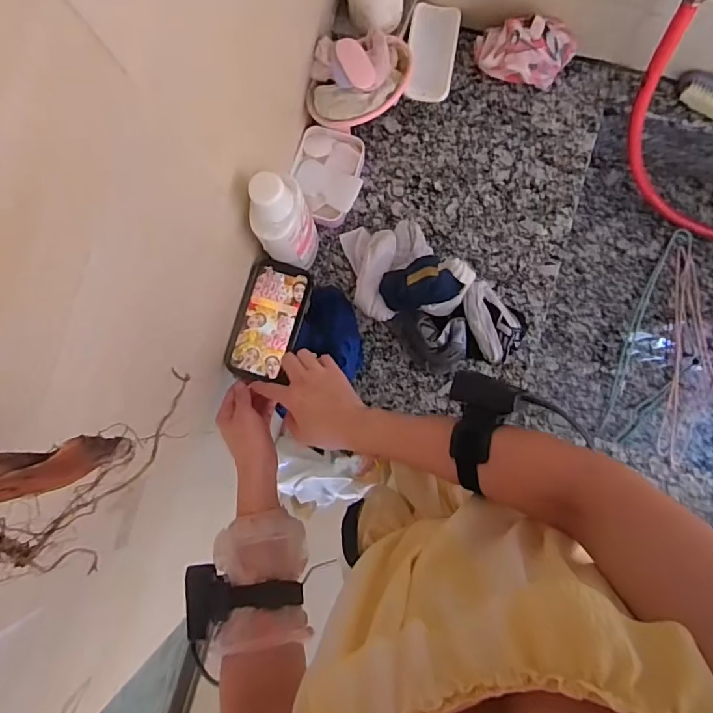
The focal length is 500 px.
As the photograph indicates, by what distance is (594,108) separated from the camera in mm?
726

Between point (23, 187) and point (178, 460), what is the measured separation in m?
0.397

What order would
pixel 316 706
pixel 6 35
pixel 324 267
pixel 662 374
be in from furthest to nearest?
pixel 662 374 → pixel 324 267 → pixel 316 706 → pixel 6 35

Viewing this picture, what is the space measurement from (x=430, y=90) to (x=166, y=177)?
1.472 ft

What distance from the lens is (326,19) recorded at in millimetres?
660

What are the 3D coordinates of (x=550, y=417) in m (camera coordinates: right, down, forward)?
(0.327, 0.103, 0.849)

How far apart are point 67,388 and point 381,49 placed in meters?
0.559

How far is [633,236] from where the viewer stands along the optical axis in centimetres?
87.1

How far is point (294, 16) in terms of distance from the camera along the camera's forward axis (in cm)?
56.6

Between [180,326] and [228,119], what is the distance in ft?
0.686

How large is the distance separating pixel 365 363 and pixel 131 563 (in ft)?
1.223

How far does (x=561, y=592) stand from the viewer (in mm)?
287

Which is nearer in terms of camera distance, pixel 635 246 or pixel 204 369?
pixel 204 369

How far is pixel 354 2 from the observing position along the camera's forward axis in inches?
25.59

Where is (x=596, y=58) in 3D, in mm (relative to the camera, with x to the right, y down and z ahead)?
(342, -424, 714)

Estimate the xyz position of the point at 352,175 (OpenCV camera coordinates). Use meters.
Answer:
(-0.006, -0.252, 0.701)

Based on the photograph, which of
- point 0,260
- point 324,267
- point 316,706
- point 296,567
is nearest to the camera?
point 0,260

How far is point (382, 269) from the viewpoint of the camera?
67.0 centimetres

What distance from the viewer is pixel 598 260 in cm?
87.2

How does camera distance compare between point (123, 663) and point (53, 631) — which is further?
point (123, 663)

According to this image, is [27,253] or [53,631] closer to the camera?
[27,253]

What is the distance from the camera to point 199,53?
41.6 cm

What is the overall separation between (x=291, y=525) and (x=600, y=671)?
373 mm
